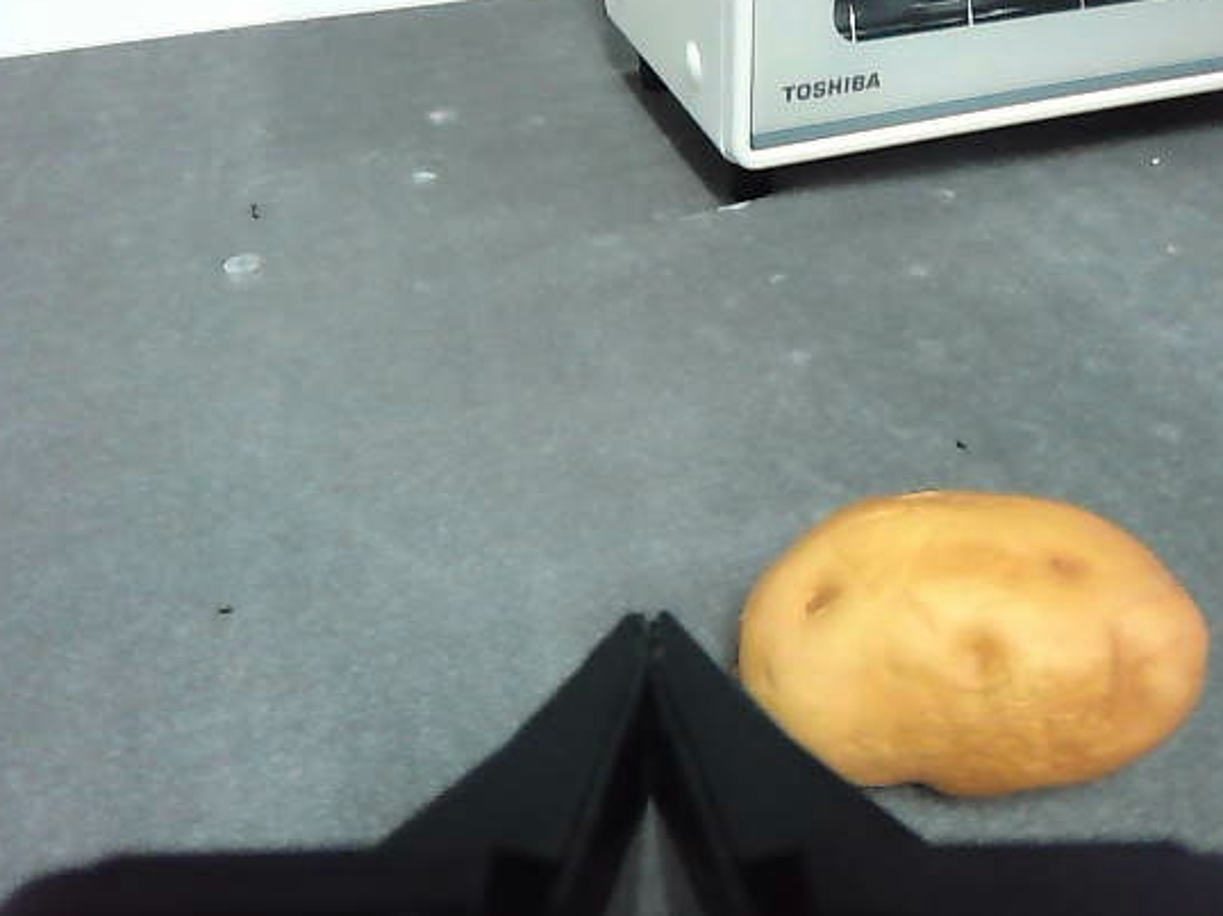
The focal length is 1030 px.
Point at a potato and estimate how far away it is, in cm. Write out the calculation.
Pixel: (971, 642)
Endpoints: (739, 644), (1208, 644)
Span in pixels = 1208 − 739 = 469 px
Physical span ≈ 9.3 cm
Distance = focal length × physical span ÷ span in pixels = 1030 × 9.3 ÷ 469 = 20.4 cm
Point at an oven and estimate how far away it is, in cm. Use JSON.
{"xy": [971, 28], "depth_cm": 40.6}
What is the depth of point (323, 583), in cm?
28.5
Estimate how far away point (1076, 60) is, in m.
0.43
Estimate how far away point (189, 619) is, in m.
0.28
